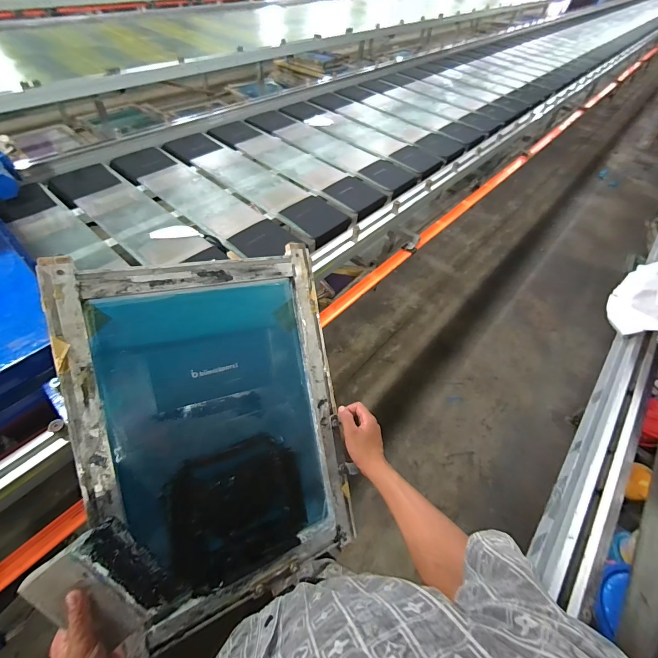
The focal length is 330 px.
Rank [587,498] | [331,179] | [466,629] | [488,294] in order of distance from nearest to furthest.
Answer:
[466,629] < [587,498] < [331,179] < [488,294]

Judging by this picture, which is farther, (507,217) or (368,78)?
(507,217)

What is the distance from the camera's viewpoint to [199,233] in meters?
1.025

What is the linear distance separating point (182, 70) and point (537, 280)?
7.996 feet

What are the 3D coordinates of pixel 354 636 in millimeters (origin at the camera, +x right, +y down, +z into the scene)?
(17, 211, 230)

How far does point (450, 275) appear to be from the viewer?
79.31 inches

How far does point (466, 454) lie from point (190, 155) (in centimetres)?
167.0

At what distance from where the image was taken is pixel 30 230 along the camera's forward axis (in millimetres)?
949

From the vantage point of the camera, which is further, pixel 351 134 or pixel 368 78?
pixel 368 78

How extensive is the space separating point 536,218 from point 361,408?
235.7 cm

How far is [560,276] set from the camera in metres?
1.998

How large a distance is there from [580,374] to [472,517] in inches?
38.62

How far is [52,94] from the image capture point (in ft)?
4.984

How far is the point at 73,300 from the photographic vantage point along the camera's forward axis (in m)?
0.426

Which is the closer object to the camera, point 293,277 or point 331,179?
point 293,277

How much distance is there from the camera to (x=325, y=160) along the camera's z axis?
1.372m

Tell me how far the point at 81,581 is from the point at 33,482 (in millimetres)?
331

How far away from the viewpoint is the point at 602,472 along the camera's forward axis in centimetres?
66.1

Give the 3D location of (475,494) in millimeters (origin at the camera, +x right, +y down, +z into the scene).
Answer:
(565, 636, 1288)

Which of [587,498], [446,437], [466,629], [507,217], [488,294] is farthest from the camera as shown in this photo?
[507,217]

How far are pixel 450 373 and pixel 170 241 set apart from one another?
4.337 ft

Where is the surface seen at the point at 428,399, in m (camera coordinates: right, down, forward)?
(0.459, 0.323, 1.534)

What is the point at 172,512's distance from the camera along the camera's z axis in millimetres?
484
